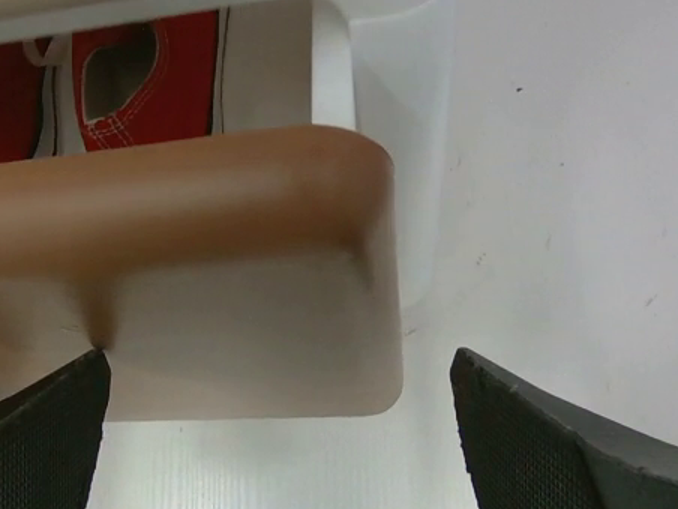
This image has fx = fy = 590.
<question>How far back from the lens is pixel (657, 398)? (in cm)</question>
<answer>The camera is 32.7 cm from pixel (657, 398).</answer>
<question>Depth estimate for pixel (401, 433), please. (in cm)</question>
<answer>It's roughly 33.4 cm from the lens.</answer>
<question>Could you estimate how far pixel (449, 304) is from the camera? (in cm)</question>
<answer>Somewhere near 35.9 cm.</answer>
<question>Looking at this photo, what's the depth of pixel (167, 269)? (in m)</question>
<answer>The depth is 0.094 m.</answer>
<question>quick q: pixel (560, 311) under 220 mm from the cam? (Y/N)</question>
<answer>N.</answer>
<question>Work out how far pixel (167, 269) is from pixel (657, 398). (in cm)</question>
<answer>Somewhere around 31.6 cm.</answer>
